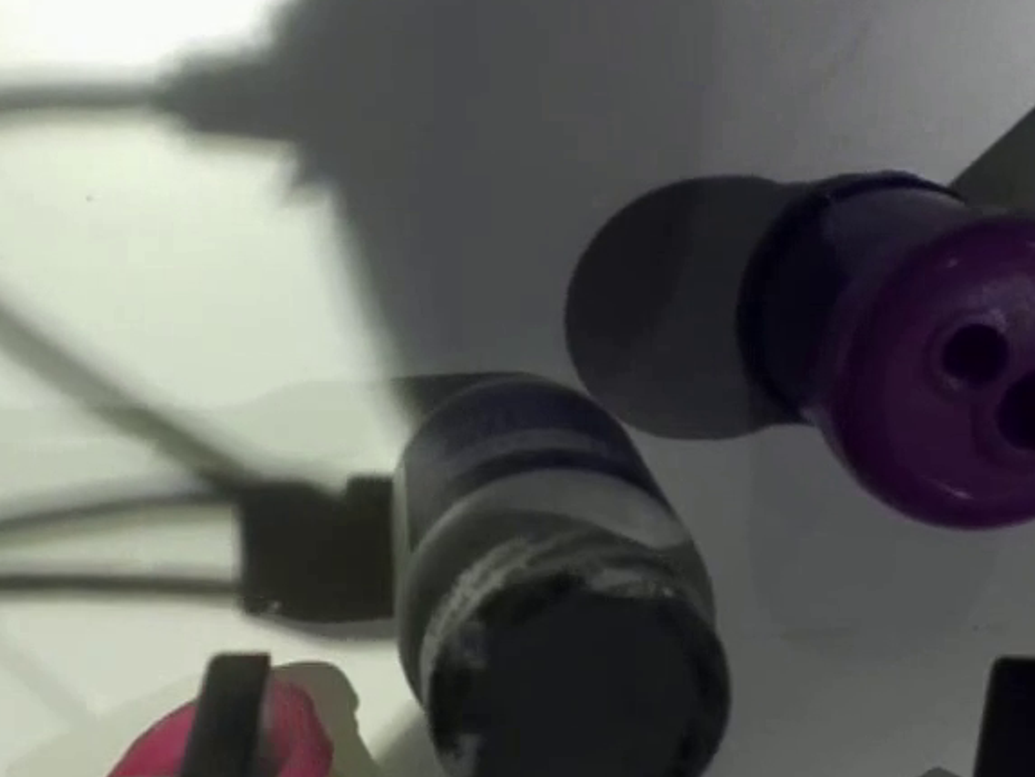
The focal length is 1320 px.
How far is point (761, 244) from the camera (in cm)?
23.3
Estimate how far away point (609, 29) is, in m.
0.221
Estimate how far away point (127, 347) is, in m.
0.240
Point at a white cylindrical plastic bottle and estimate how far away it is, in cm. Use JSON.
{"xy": [562, 608], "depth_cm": 16.6}
